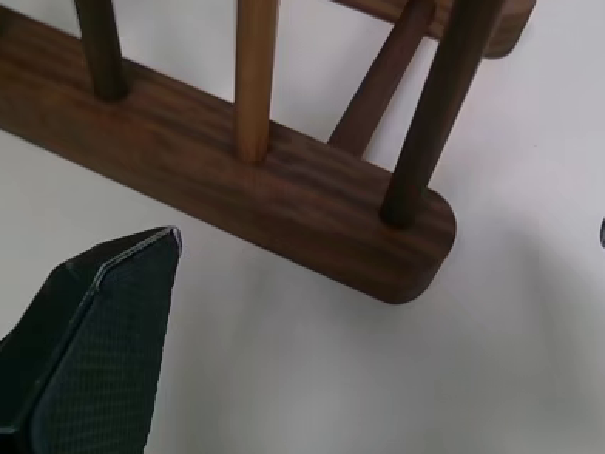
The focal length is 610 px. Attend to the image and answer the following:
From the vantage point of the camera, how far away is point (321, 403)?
12.6 centimetres

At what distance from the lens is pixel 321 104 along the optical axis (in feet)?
0.576

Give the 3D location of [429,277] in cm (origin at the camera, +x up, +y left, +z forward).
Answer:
(-1.1, -2.9, 13.5)

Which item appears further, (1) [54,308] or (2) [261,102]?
(2) [261,102]

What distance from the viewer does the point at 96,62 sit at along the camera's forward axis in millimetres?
132

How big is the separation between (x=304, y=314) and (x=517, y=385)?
0.049 meters

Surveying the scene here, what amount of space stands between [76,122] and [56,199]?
20 mm

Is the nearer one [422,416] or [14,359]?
[14,359]

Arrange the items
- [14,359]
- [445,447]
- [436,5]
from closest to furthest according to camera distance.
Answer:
[14,359] → [445,447] → [436,5]

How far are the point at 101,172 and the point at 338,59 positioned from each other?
0.080 m

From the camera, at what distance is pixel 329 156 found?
0.140 m

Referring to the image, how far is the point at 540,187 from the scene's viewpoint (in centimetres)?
16.2

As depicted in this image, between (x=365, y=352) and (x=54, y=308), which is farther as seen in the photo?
(x=365, y=352)

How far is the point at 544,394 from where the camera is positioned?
0.128 metres

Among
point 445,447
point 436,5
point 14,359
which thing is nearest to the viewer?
point 14,359

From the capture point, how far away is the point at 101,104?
0.142 meters

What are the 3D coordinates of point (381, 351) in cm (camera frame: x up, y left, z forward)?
(-2.7, -1.8, 13.4)

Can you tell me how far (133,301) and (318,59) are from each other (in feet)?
0.403

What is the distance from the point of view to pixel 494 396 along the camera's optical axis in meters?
0.128

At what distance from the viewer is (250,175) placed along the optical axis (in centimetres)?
13.6

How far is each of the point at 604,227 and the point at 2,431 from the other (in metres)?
0.094

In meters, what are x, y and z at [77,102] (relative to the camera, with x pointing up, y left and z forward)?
(0.029, 0.051, 0.141)
